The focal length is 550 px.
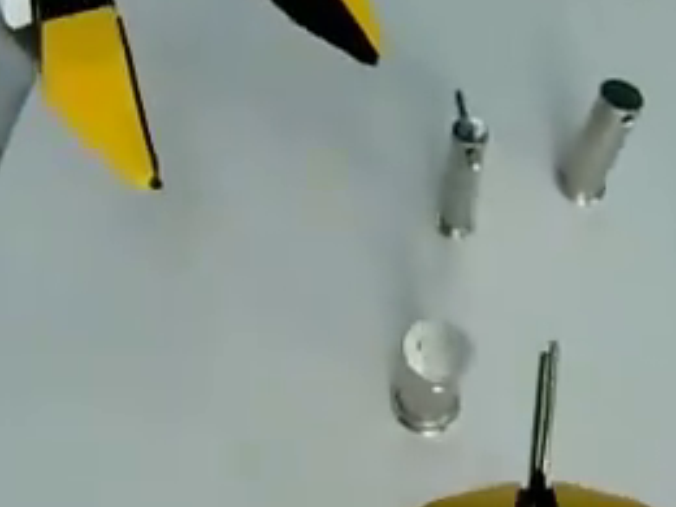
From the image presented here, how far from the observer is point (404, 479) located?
196 mm

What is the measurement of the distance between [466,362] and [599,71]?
23.1 centimetres

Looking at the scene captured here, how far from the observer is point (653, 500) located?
17.8 centimetres

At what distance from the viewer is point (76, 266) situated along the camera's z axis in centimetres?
25.4

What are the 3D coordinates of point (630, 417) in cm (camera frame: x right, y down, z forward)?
(11.6, 6.9, 19.6)

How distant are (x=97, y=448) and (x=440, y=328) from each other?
160 millimetres

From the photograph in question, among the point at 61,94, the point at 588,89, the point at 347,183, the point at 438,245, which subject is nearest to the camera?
the point at 61,94

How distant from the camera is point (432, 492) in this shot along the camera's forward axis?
19.3 centimetres

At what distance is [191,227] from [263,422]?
0.098 m

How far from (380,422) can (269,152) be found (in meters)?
0.143

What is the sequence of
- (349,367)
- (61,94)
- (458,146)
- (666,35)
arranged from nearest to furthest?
(61,94) < (458,146) < (349,367) < (666,35)

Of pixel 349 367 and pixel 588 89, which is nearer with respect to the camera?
pixel 349 367

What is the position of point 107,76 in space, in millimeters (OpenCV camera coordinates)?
(-59, -41, 123)

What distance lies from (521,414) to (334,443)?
75 mm

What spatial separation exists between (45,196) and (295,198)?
0.147 m

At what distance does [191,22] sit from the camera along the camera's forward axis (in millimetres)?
335

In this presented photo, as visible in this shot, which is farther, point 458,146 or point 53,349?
point 53,349

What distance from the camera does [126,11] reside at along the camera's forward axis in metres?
0.350

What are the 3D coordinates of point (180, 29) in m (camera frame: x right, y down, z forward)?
(-0.111, -0.141, 0.333)

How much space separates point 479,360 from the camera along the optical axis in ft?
0.710

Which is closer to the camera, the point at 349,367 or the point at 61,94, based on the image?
the point at 61,94

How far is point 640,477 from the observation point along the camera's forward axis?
18.4 centimetres

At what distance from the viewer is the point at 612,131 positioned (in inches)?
8.03
